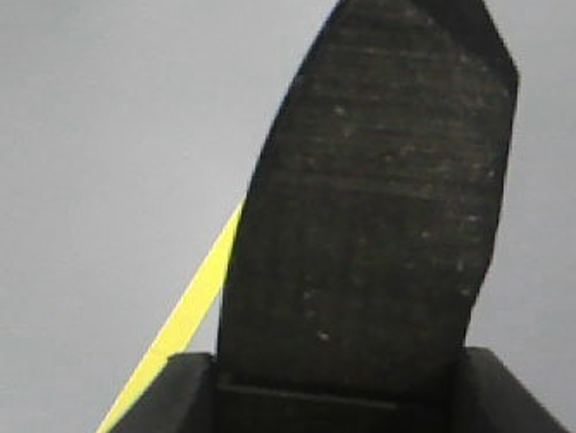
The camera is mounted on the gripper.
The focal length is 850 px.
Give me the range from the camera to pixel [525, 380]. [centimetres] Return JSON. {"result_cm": 130.8}
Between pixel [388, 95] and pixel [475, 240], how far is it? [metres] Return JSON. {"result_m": 0.024}
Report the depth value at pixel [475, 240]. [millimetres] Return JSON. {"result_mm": 122}
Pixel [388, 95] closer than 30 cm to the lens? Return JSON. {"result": true}
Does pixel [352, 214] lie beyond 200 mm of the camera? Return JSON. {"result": false}
